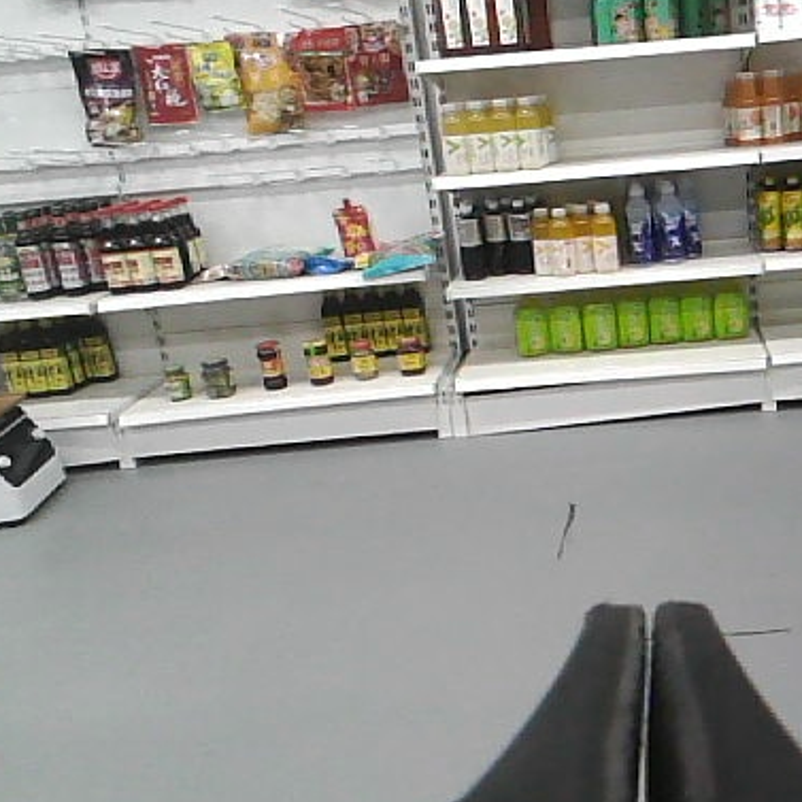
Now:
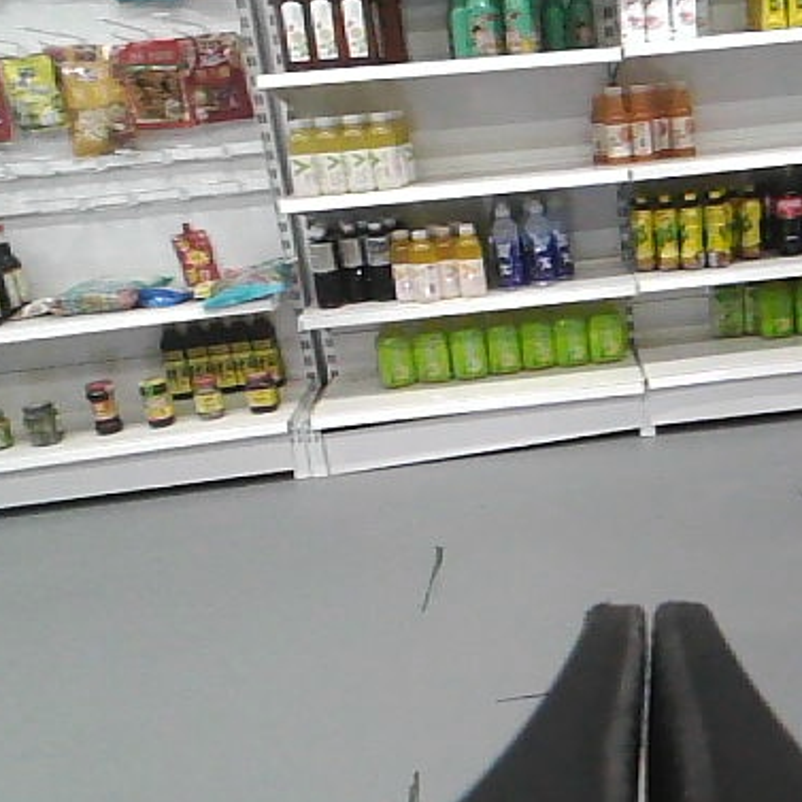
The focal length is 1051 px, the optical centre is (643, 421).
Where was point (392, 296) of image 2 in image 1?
[531, 270]
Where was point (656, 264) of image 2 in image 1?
[782, 245]
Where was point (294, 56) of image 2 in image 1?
[450, 43]
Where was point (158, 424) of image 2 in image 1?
[319, 382]
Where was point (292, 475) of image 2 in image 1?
[436, 434]
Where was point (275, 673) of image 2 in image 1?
[426, 607]
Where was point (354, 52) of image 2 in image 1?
[504, 39]
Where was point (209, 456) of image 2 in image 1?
[363, 413]
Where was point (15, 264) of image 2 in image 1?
[196, 233]
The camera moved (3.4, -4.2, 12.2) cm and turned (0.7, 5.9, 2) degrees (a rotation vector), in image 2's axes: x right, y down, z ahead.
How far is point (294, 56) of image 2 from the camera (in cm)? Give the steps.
In image 1: (450, 43)
Lens distortion: small
With the camera's turn undone = (450, 43) rotated by (-0.7, -5.9, -2) degrees = (323, 57)
Disparity in x = 323 - 294 = 29 px
Pixels from centre = 323 - 643 = -320 px
Depth = (focal length × move right - pixels from centre × move ahead) / disparity = (1051 × 3.4 - (-320) × 12.2) / 29 = (3573.4 - (-3904)) / 29 = 7477.4 / 29 = 257.8 cm
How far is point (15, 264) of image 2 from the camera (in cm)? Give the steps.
In image 1: (196, 233)
Lens distortion: too large to triangulate
Depth ≈ 281.1 cm
